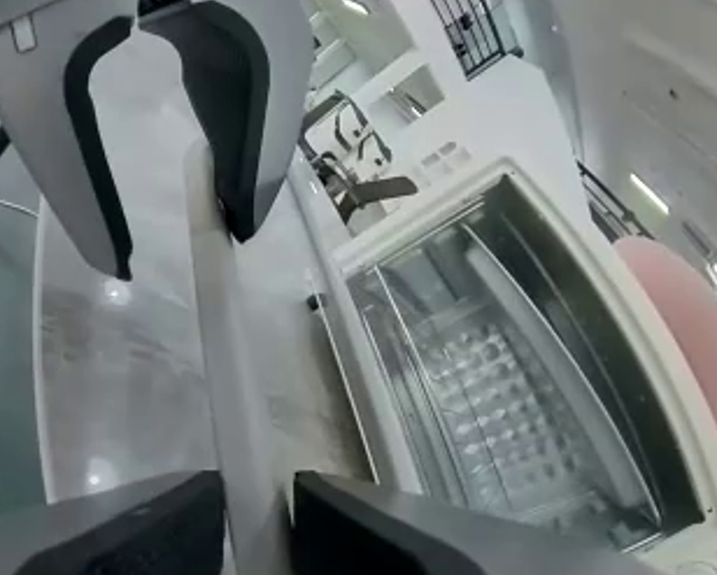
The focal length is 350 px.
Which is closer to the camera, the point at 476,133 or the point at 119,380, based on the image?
the point at 119,380

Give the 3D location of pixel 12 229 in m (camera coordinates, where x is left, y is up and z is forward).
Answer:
(0.949, 0.182, 0.674)

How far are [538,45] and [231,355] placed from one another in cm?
701.2

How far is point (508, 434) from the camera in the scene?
0.46 m

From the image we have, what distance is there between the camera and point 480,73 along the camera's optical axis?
191.72 inches

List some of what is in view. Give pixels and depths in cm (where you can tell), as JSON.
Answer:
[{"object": "pale bar", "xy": [222, 341], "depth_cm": 11.9}, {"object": "marbled table", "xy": [103, 387], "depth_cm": 13.2}, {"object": "white toaster oven", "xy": [706, 550]}]

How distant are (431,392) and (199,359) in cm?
39.6

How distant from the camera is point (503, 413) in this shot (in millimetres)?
472

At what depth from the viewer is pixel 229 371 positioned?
0.11 metres

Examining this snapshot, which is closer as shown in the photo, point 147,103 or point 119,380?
point 119,380

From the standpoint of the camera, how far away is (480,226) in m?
0.37

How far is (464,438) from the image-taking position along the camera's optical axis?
18.75 inches

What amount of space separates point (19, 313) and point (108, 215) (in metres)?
0.91

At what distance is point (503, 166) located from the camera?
12.85 inches

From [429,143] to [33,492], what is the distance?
205.93 inches

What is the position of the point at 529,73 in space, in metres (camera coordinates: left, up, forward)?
(-2.448, 2.860, 4.419)

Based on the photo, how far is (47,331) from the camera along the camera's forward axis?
118 mm

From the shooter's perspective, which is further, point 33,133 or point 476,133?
point 476,133
